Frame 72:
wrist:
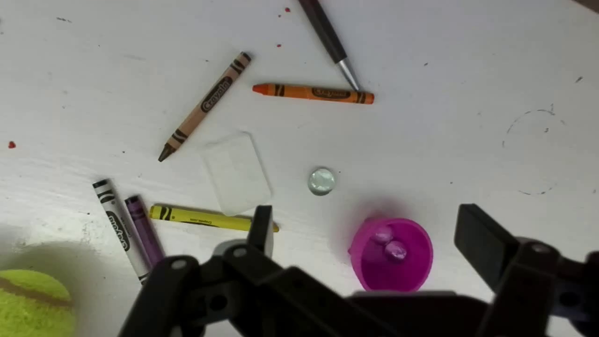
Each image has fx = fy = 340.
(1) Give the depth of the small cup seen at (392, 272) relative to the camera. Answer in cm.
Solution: 27.0
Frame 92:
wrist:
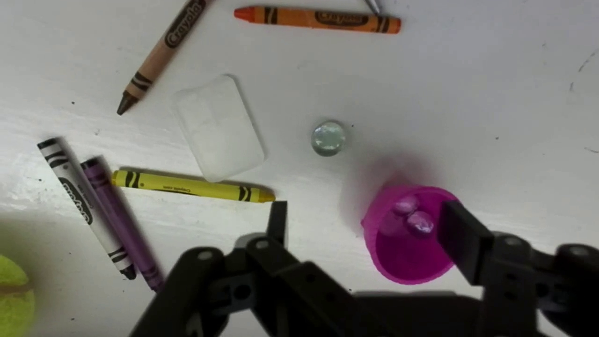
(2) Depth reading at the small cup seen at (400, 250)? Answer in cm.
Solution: 22.2
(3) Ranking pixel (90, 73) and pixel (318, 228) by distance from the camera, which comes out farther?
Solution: pixel (318, 228)
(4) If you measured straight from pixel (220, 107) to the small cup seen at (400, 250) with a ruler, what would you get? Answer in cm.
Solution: 14.3
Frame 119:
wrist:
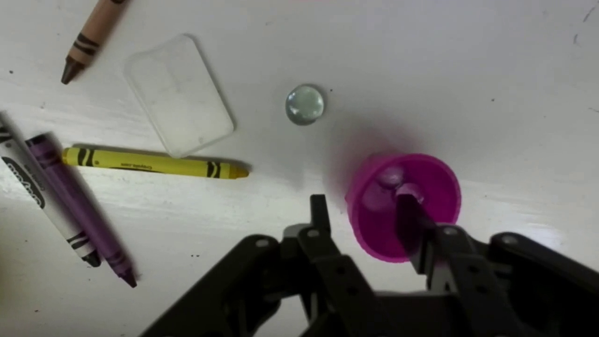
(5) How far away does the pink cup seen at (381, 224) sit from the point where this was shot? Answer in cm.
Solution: 20.5
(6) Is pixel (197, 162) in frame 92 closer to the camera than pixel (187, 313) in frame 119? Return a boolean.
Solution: False
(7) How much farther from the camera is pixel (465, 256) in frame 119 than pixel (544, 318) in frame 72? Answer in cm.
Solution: 2.7
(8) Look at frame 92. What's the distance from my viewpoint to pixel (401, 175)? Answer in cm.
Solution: 22.3
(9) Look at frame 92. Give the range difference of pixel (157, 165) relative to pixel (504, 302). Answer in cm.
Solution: 11.2
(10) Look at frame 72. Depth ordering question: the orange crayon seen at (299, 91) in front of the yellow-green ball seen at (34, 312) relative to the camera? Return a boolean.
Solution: False
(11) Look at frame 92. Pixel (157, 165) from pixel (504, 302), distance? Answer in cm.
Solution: 17.6
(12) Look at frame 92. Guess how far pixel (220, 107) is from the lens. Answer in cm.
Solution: 19.2
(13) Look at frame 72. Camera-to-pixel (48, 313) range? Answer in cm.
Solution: 18.7
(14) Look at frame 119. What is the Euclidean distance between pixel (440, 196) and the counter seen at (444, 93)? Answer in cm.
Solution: 5.9
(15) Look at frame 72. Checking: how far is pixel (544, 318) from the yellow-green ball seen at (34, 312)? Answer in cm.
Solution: 22.5
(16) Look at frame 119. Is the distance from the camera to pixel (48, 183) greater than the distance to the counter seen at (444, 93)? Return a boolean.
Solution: False
